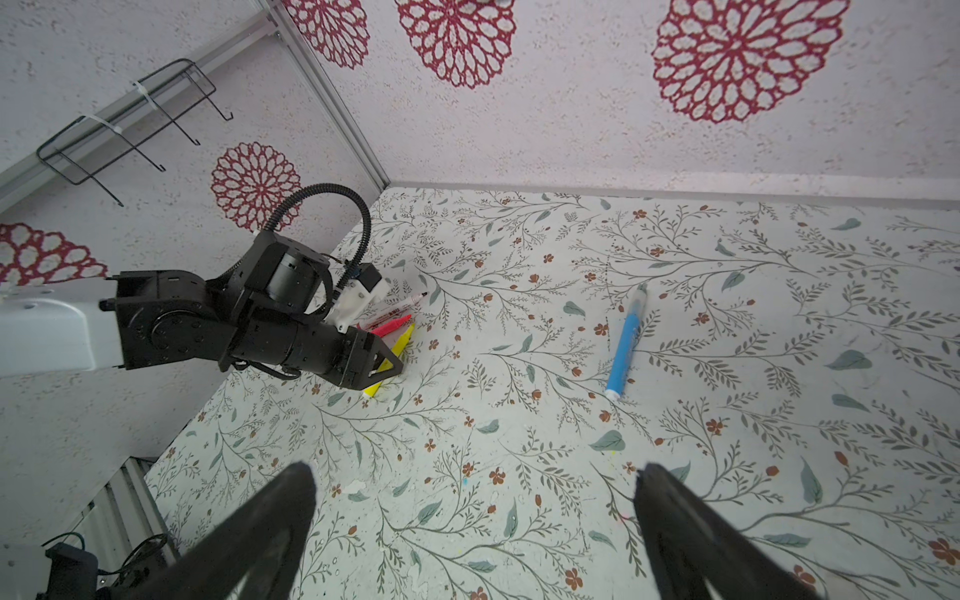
Q: Tell me whether the blue pen located at <638, 301> sits left of the fingers.
(A) No
(B) Yes
A: (A)
Q: What advance is still needed to bring the fingertips level with the blue pen located at <638, 301>?
(A) 29.3 cm
(B) 46.1 cm
A: (A)
